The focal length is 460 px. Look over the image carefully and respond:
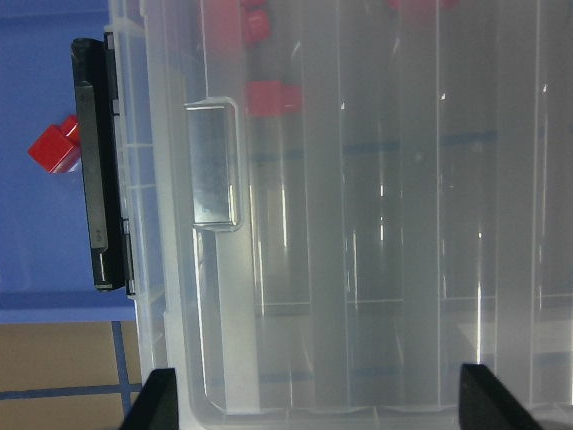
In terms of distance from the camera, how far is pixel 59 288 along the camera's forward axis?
1.586 ft

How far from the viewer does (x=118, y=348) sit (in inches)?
19.36

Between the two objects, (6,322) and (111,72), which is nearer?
(111,72)

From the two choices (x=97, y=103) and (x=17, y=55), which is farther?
(x=17, y=55)

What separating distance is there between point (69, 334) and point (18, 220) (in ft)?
0.430

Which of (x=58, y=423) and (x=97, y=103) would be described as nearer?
(x=97, y=103)

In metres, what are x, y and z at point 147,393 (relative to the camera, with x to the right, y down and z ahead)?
(-0.038, 0.049, 0.128)

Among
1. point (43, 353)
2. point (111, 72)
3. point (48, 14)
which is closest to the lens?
point (111, 72)

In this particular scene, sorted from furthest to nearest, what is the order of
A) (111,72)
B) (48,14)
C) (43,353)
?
(43,353)
(48,14)
(111,72)

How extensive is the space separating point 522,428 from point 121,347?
454mm

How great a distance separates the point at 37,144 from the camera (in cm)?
43.6

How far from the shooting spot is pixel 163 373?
14.0 cm

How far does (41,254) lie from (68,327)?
0.082 metres

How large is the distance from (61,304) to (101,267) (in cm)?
19.1

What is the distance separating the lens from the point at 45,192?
0.471 metres

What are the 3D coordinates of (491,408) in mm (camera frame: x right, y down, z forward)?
(54, 51, 124)

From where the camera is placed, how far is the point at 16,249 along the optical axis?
47.9 centimetres

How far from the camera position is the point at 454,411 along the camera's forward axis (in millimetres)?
254

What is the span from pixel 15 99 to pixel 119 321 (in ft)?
0.816

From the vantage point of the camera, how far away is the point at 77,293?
0.481 m

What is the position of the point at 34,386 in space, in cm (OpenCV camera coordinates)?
(-27.4, 18.7, 50.1)

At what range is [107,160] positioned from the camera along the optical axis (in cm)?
31.4

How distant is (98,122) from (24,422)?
38.8 cm
